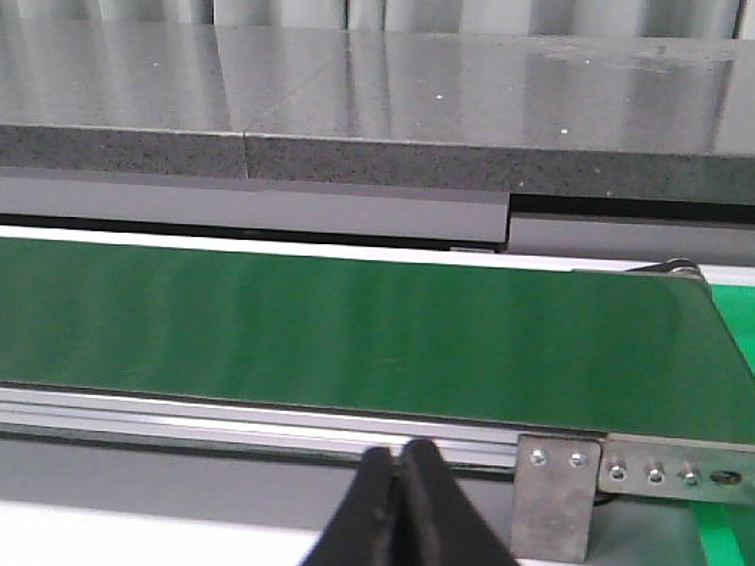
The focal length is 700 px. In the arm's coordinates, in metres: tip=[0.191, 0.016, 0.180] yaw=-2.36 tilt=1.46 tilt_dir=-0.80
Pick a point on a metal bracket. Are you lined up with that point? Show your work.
Metal bracket: pixel (556, 467)
Spot straight below the gripper: below the image
Offset right in the image ≈ 0.069 m
Offset up in the image ≈ 0.146 m
Image right, in the arm's axes = (cos(yaw), sin(yaw)) = (cos(-2.36), sin(-2.36)) = (-0.710, -0.704)
Image up, in the arm's axes = (-sin(yaw), cos(yaw)) = (0.704, -0.710)
Move = offset right × image right + offset up × image up = 0.069 × (-0.710, -0.704) + 0.146 × (0.704, -0.710) = (0.054, -0.152) m
New position = tip + move = (0.191, 0.016) + (0.054, -0.152) = (0.245, -0.136) m
Distance to move = √(0.054² + (-0.152)²) = 0.161 m
Lined up (within 0.02 m)? 0.161 ≥ 0.02, so no
